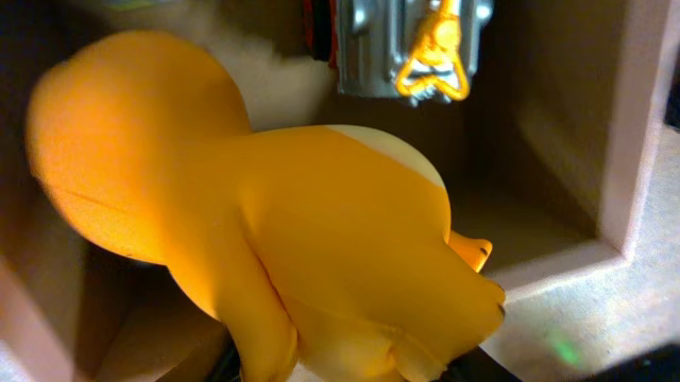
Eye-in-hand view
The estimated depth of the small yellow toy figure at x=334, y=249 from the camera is 2.7 inches.
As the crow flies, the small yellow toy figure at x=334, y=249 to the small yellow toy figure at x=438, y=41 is 2.9 inches.
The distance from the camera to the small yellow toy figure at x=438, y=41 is 4.1 inches.
